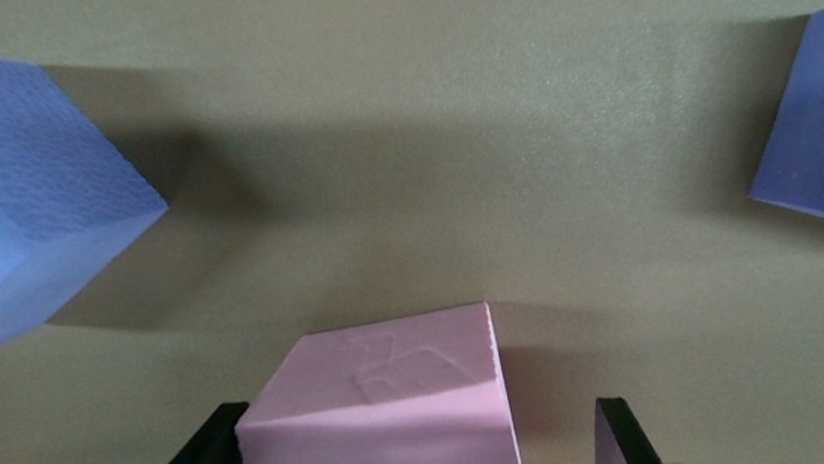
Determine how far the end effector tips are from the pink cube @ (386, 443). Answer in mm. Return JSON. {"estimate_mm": 36}
